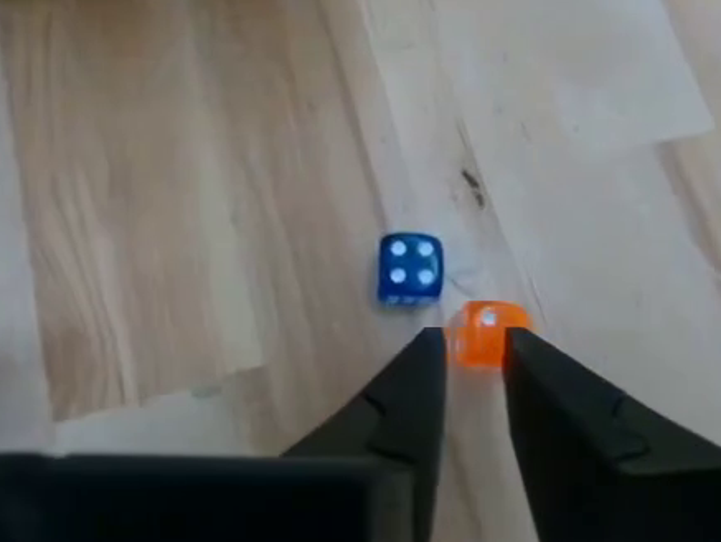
shift to point the gripper at the tiny blue die near (411,251) - left by 0.5 inches and up by 0.6 inches
the tiny blue die near (411,251) z distance from camera - 4.6 inches
